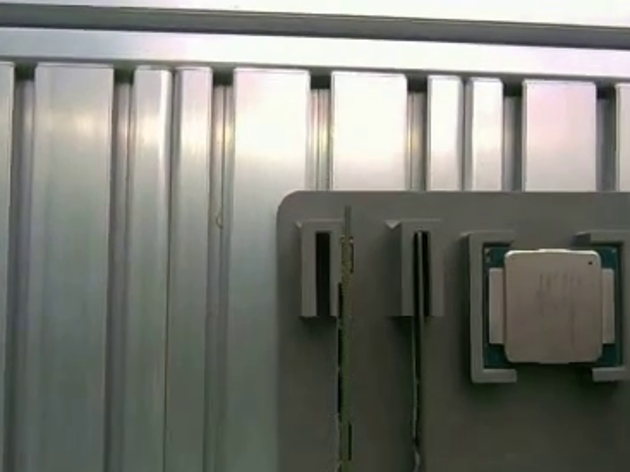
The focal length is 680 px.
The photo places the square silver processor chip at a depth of 26 cm.
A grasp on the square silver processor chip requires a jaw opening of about 4 cm.
